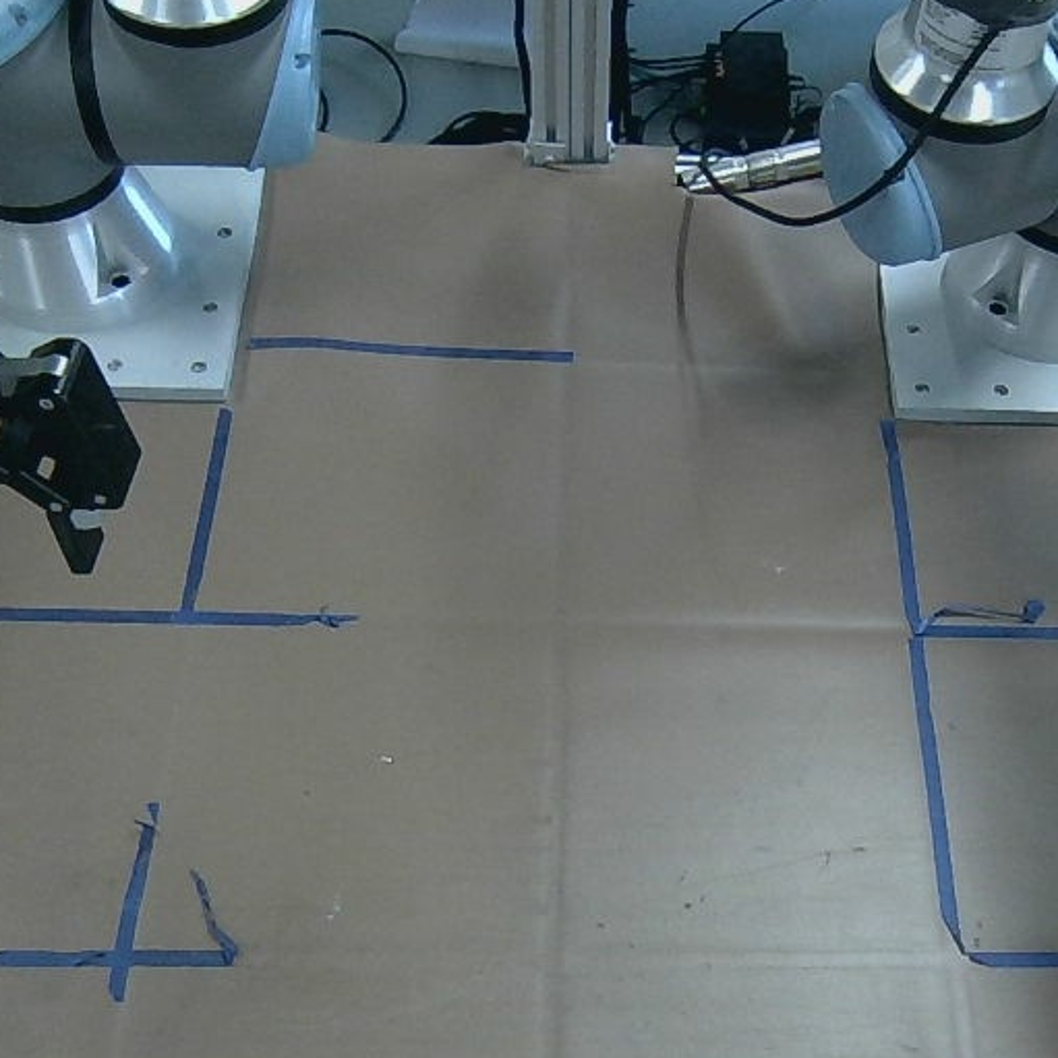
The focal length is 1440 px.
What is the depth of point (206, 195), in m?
1.140
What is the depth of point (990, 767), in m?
0.935
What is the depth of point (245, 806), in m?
0.896
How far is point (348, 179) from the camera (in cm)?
117.1
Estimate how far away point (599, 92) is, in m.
1.136
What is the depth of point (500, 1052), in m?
0.827
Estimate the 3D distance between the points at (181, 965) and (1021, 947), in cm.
49.7
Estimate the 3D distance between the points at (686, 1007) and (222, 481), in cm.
50.6
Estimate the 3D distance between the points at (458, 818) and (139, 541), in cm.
31.1
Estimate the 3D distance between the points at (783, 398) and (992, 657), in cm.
26.3
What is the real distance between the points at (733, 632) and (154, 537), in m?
0.404
